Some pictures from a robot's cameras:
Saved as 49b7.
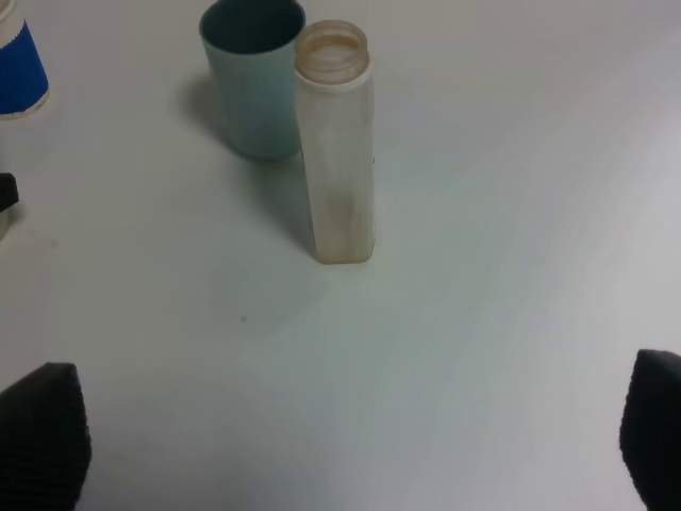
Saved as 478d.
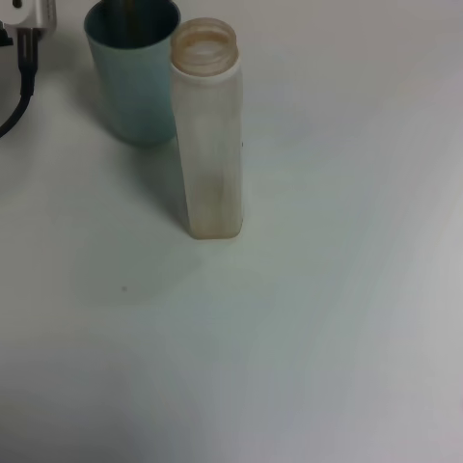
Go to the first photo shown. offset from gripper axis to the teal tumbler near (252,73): 4.9cm left, 2.2cm up
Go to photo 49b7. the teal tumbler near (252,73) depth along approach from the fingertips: 32.2cm
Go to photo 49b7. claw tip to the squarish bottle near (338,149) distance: 23.0cm
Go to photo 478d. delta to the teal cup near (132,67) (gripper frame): 4.9cm left, 2.2cm up, 32.2cm forward
